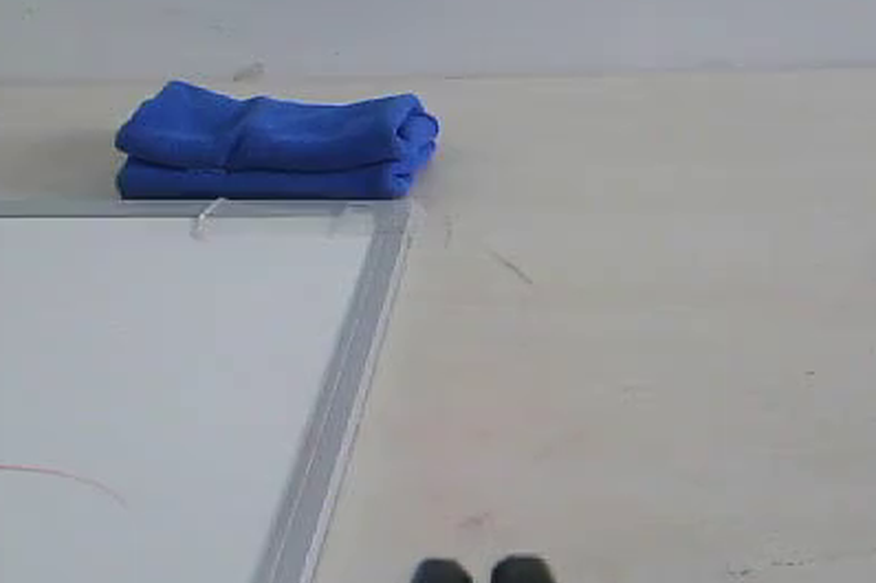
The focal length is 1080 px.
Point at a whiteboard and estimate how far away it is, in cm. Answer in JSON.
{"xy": [69, 423], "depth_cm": 42.2}
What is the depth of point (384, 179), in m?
0.537
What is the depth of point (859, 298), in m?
0.465
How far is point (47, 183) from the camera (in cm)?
58.5
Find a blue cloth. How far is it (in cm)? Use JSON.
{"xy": [196, 141], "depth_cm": 54.5}
